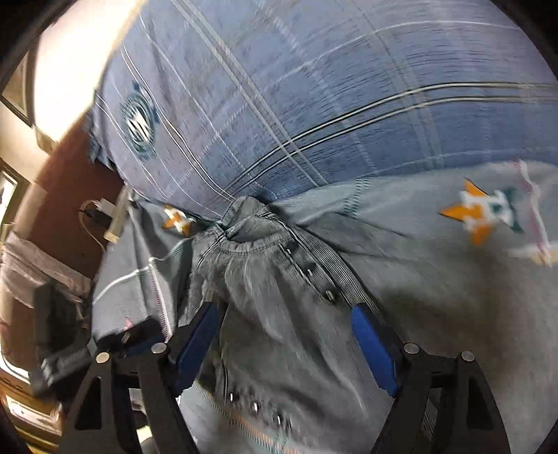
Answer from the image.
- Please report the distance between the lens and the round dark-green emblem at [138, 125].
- 10.9 in
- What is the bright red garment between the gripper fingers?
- It's dark grey, not bright red.
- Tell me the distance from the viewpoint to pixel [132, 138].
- 12.0 in
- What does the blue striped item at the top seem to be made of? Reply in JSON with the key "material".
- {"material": "fabric"}
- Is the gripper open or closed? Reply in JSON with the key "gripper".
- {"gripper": "open"}
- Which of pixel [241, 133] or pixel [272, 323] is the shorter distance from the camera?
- pixel [272, 323]
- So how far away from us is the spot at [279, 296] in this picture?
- 7.8 in
